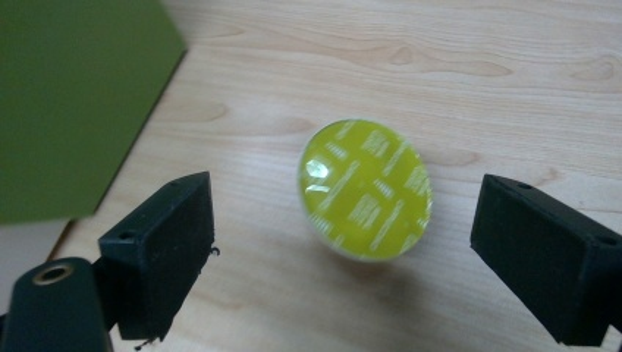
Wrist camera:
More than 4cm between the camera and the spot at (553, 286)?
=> Yep
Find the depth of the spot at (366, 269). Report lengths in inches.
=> 5.3in
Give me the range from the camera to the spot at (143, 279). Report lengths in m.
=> 0.063m
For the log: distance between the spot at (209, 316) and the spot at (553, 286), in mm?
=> 120mm
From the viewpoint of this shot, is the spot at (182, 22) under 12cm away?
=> Nope
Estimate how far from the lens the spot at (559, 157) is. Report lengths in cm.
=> 14.5cm
